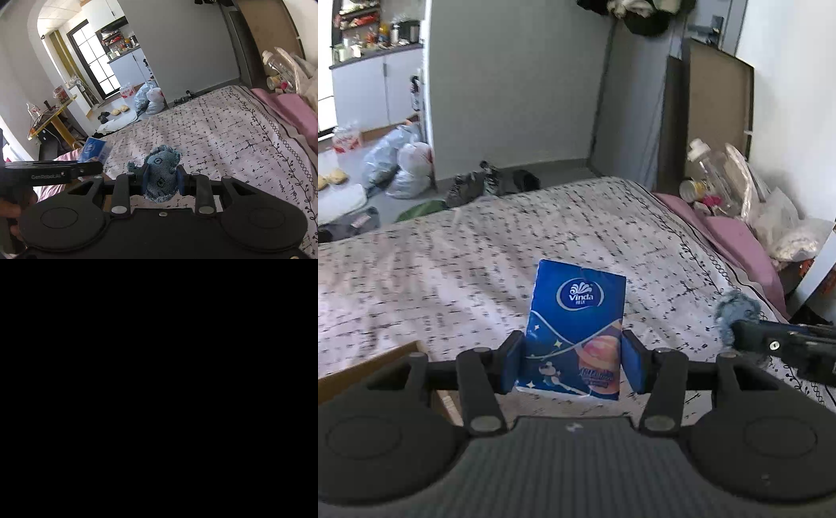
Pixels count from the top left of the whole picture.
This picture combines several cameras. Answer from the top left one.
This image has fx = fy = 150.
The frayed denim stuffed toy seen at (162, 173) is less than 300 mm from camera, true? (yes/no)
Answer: Yes.
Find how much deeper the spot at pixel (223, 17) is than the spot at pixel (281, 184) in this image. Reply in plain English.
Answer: Along the optical axis, the spot at pixel (223, 17) is offset behind the spot at pixel (281, 184) by 861 mm.
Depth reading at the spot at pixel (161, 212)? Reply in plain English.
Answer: The spot at pixel (161, 212) has a depth from the camera of 57 mm.
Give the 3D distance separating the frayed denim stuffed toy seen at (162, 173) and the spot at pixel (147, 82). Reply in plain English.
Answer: The 3D distance between the frayed denim stuffed toy seen at (162, 173) and the spot at pixel (147, 82) comes to 1782 mm.
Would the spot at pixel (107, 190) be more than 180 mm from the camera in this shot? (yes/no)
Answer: No.
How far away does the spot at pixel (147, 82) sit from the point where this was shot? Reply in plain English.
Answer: The photo places the spot at pixel (147, 82) at a depth of 1781 mm.
